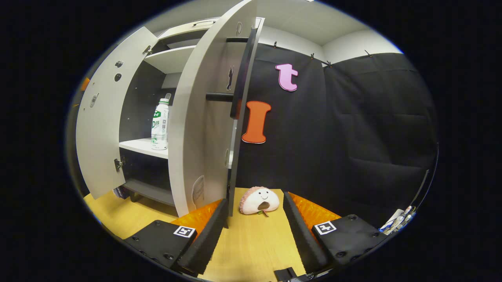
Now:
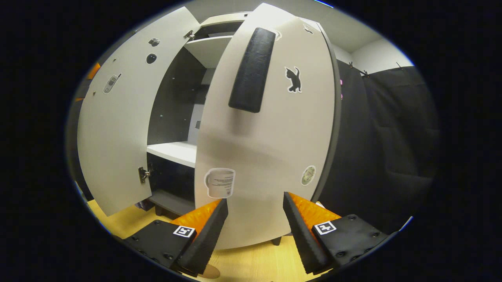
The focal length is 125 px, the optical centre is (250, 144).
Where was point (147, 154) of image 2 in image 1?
[120, 149]
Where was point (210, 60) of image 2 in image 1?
[168, 67]
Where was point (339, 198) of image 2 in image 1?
[303, 186]
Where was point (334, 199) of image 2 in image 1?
[297, 186]
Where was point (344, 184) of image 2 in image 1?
[306, 171]
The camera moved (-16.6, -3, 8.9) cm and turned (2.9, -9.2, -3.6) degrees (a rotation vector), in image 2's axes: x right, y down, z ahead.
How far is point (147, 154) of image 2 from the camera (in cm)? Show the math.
In image 1: (120, 149)
Lens distortion: too large to triangulate
Depth by eye: about 29.4 cm
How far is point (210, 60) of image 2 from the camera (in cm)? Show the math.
In image 1: (168, 67)
Lens distortion: too large to triangulate
Depth by eye: about 45.6 cm
